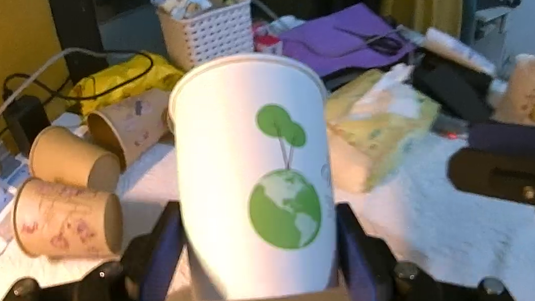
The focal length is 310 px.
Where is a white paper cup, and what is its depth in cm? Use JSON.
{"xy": [256, 198], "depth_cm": 9.3}
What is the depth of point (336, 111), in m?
0.280
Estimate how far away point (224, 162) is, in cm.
10.0
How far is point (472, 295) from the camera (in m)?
0.062
